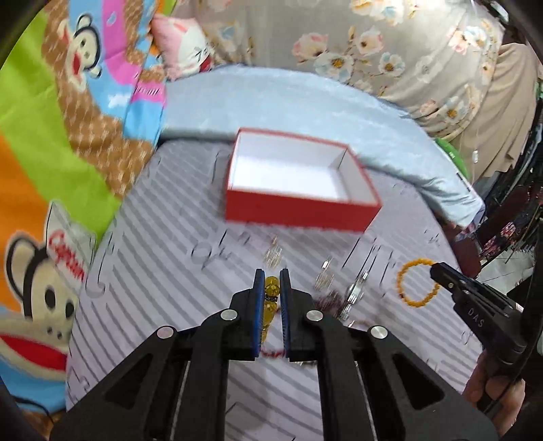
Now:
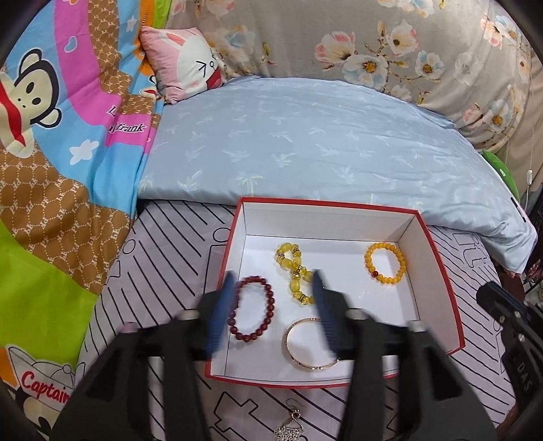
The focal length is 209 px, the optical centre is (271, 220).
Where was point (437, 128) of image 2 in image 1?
[392, 116]
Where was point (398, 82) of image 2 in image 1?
[361, 77]
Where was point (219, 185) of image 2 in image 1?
[222, 127]
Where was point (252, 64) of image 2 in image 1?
[237, 54]
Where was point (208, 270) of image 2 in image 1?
[215, 171]
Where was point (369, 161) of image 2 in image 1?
[322, 125]
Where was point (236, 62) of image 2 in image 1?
[225, 52]
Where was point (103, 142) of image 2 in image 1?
[131, 97]
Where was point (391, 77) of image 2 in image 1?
[356, 72]
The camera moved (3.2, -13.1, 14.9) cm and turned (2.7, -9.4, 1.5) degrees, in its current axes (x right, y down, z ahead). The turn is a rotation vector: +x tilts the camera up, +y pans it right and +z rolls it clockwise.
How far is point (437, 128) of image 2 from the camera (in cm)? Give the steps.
Match in image 1: (392, 116)
Lens distortion: too large to triangulate
Estimated depth ≈ 67.2 cm
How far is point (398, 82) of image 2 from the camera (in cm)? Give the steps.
Match in image 1: (361, 77)
Lens distortion: too large to triangulate
Estimated depth ≈ 71.2 cm
